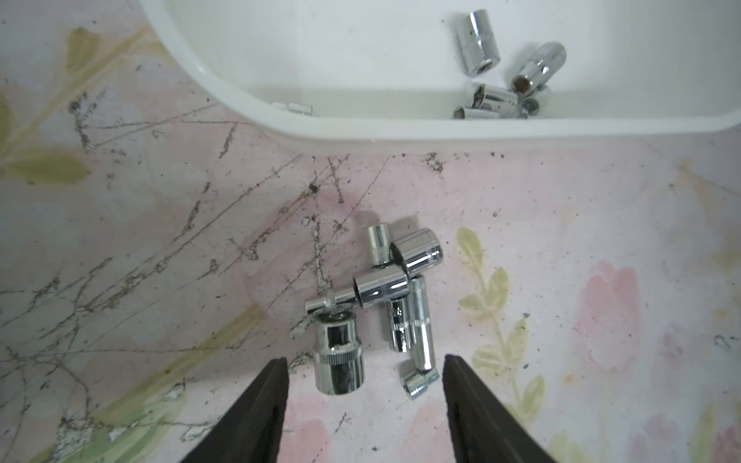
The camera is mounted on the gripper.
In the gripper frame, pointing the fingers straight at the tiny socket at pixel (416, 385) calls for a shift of 26 millimetres right and 43 millimetres down.
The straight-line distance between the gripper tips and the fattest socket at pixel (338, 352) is 26 millimetres.
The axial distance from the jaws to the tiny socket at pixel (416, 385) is 23 millimetres.
